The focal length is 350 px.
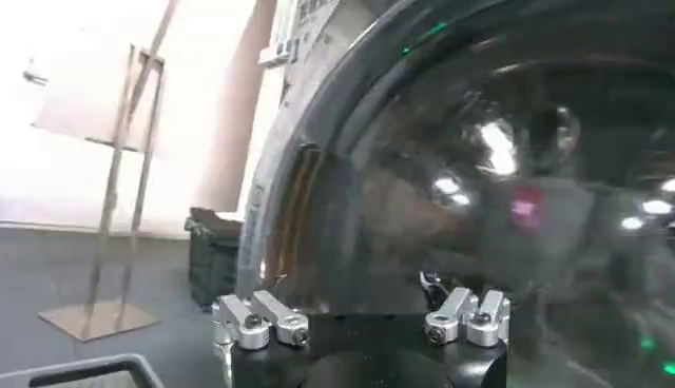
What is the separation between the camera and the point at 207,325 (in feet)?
4.814
